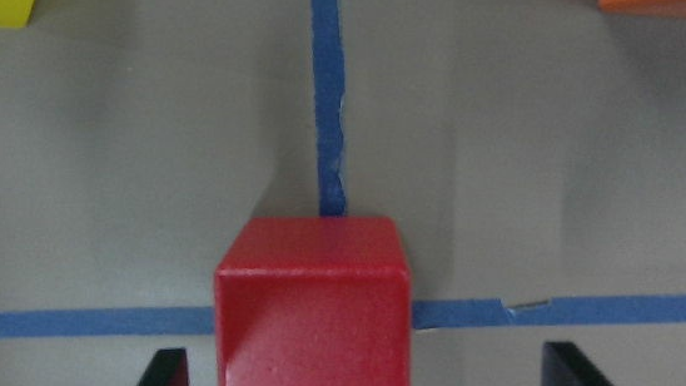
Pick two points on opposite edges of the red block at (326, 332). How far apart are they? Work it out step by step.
True size ≈ 4.8 cm
Edges: (217, 332), (409, 332)
Apparent size = 409 - 217 = 192 px
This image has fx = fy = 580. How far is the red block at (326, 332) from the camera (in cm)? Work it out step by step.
Depth = focal length × true size / apparent size = 580 × 4.8 / 192 = 14.5 cm
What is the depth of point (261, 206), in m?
0.192
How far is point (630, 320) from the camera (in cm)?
19.1
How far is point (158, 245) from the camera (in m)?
0.196
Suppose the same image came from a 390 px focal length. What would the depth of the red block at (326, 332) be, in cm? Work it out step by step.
Depth = focal length × true size / apparent size = 390 × 4.8 / 192 = 9.8 cm
